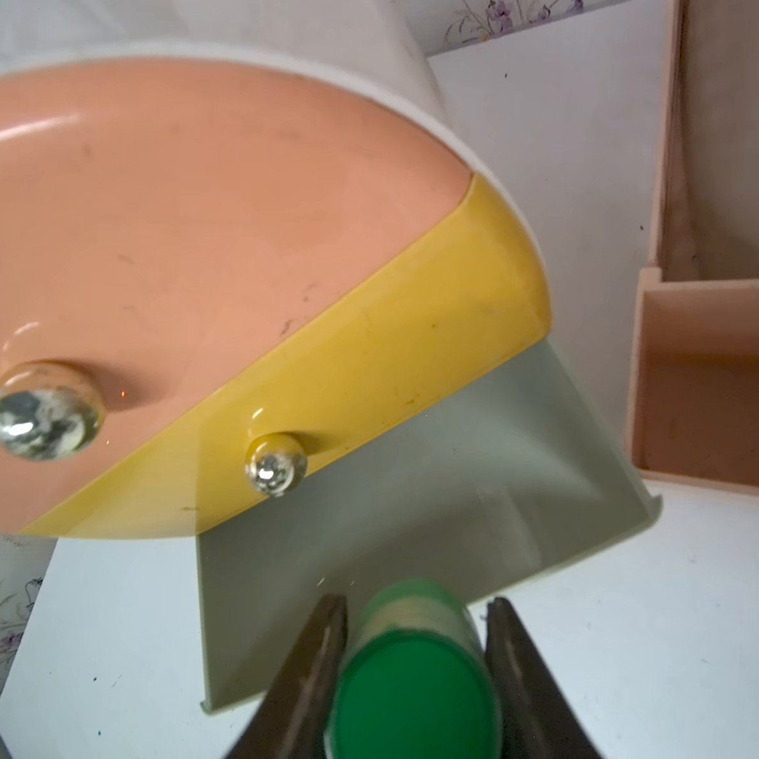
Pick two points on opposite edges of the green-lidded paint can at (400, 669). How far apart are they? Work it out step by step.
True size: about 2.5 cm
Edge pixels: (341, 669), (488, 669)
Size in pixels = 488 - 341 = 147 px
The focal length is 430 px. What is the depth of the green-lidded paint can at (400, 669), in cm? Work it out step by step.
Depth = focal length * true size / size in pixels = 430 * 2.5 / 147 = 7.3 cm
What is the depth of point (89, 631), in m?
0.415
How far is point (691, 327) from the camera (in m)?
0.174
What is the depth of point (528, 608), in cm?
23.2
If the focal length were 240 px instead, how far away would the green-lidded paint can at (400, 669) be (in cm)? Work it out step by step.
Depth = focal length * true size / size in pixels = 240 * 2.5 / 147 = 4.1 cm
